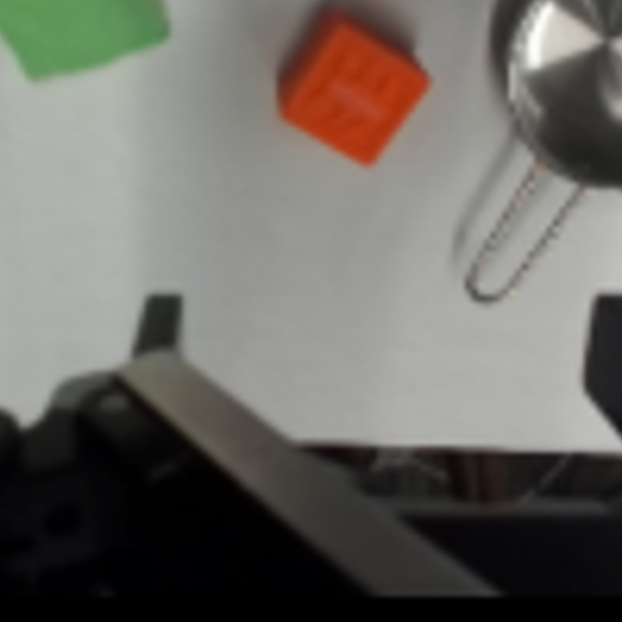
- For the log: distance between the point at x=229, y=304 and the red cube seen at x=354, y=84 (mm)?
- 180 millimeters
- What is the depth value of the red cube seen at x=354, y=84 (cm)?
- 37.3 centimeters
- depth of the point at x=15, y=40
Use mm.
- 367 millimeters
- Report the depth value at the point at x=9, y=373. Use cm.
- 51.6 centimeters
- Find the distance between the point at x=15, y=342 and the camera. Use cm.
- 50.2 centimeters
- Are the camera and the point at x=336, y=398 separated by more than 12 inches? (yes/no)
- Yes
